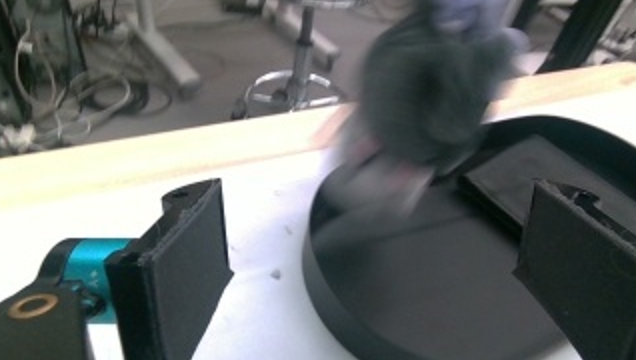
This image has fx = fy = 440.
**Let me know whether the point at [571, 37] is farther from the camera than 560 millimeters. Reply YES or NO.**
YES.

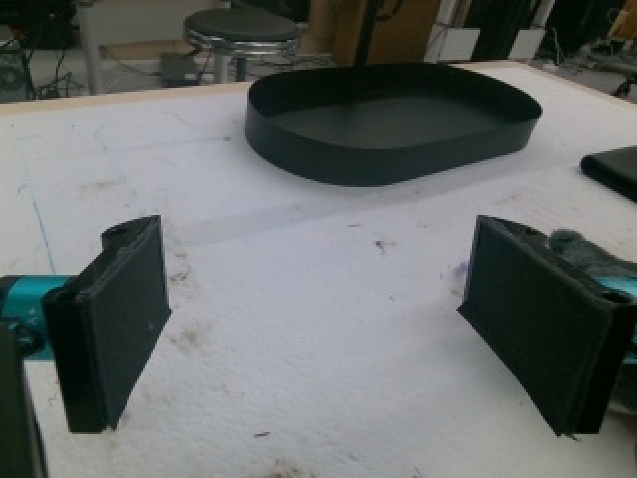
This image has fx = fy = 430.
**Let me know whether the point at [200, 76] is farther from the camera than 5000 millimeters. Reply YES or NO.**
NO.

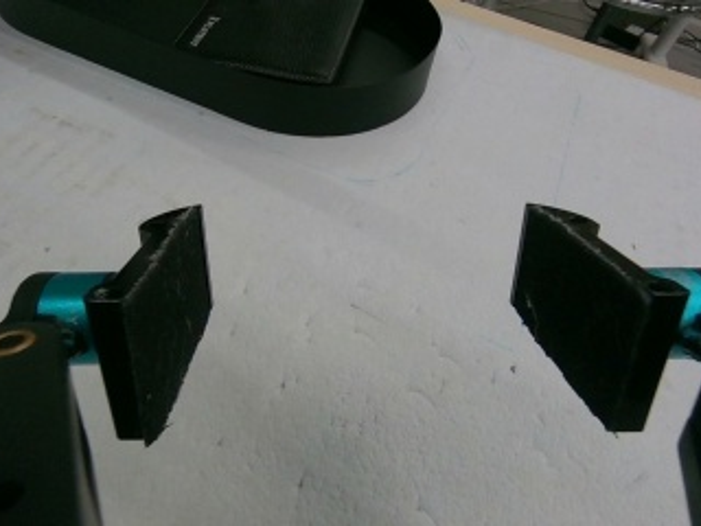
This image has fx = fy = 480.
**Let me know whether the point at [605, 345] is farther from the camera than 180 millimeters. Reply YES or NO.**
NO.

